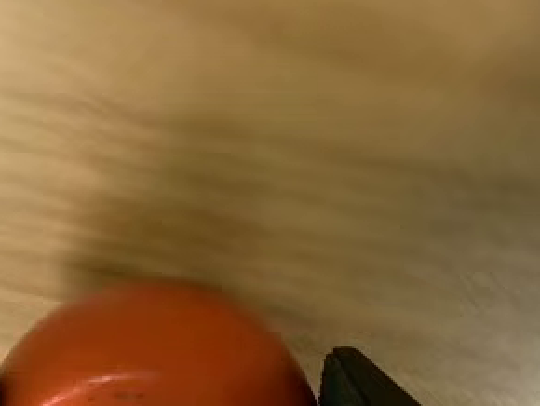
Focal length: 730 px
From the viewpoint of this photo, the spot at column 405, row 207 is 11 cm away.
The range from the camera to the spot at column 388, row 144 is 11 cm.
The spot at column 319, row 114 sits 10 cm from the camera.
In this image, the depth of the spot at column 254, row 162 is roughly 11 cm.
